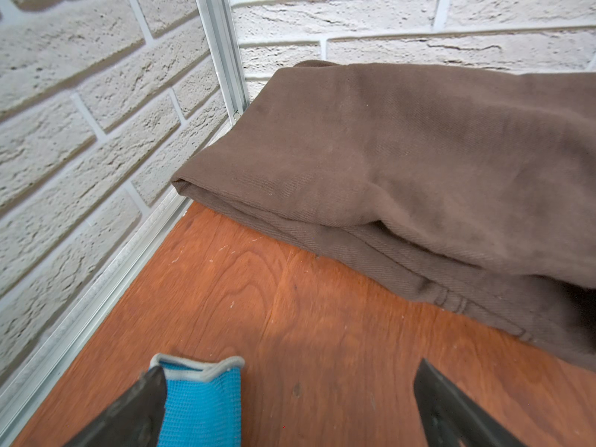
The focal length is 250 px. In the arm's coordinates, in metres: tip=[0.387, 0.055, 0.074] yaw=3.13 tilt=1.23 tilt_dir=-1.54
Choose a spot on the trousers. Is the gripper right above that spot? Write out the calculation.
Trousers: at (424, 163)
Going straight down, the gripper lands at: (306, 406)
Offset right in the picture ≈ 0.106 m
Offset up in the picture ≈ 0.150 m
Picture right, in the arm's axes = (cos(yaw), sin(yaw)) = (cos(3.13), sin(3.13)) = (-1.000, 0.012)
Picture up, in the arm's axes = (-sin(yaw), cos(yaw)) = (-0.012, -1.000)
Move = offset right · picture right + offset up · picture up = 0.106 · (-1.000, 0.012) + 0.150 · (-0.012, -1.000) = (-0.108, -0.149) m
Goal = tip + move = (0.387, 0.055) + (-0.108, -0.149) = (0.279, -0.094) m
Distance to move = √((-0.108)² + (-0.149)²) = 0.184 m
Lined up (within 0.02 m)? 0.184 ≥ 0.02, so no
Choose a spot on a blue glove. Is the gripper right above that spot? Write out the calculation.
Blue glove: at (203, 402)
Going straight down, the gripper lands at: (306, 406)
Offset right in the picture ≈ -0.057 m
Offset up in the picture ≈ 0.001 m
Picture right, in the arm's axes = (cos(yaw), sin(yaw)) = (cos(3.13), sin(3.13)) = (-1.000, 0.012)
Picture up, in the arm's axes = (-sin(yaw), cos(yaw)) = (-0.012, -1.000)
Move = offset right · picture right + offset up · picture up = -0.057 · (-1.000, 0.012) + 0.001 · (-0.012, -1.000) = (0.057, -0.002) m
Goal = tip + move = (0.387, 0.055) + (0.057, -0.002) = (0.444, 0.053) m
Distance to move = √(0.057² + (-0.002)²) = 0.057 m
Lined up (within 0.02 m)? 0.057 ≥ 0.02, so no
